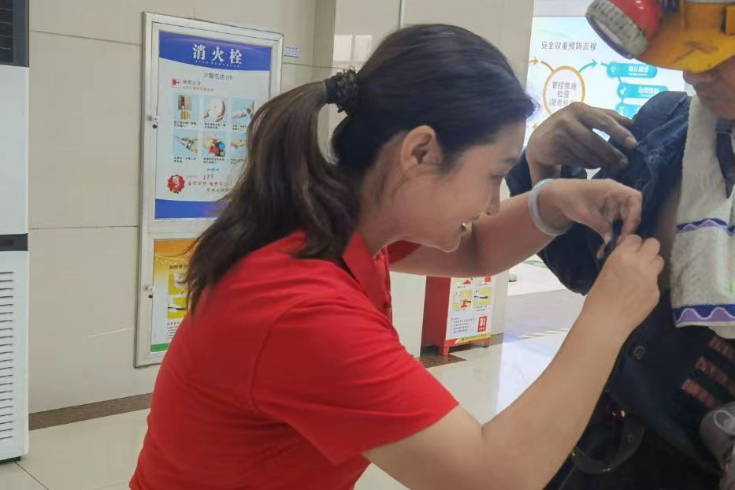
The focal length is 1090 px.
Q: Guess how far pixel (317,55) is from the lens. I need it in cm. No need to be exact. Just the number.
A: 398
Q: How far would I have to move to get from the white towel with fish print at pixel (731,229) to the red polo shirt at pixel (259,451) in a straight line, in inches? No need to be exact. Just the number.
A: 25
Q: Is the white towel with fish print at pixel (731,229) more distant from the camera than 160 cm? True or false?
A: False
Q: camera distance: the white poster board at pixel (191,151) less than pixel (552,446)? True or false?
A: False
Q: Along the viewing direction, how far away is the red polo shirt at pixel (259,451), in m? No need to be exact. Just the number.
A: 1.33
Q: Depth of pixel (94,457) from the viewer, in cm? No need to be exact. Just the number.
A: 313
